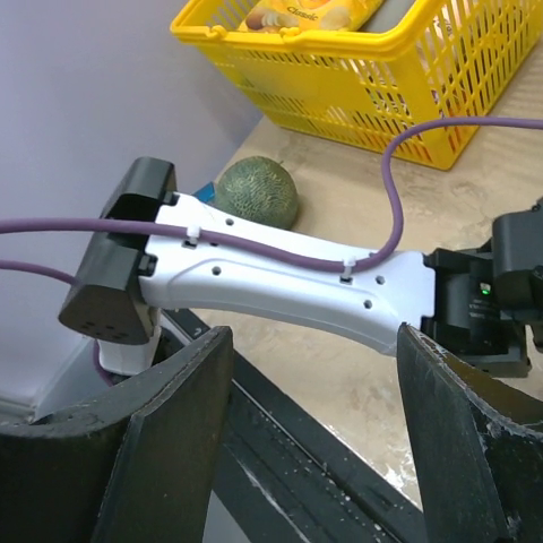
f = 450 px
how much further does the gripper need to advance to be level with the yellow basket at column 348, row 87
About 16.8 in.
Could you work out how far sideways the hand must move to line up with the yellow basket?
1.5 in right.
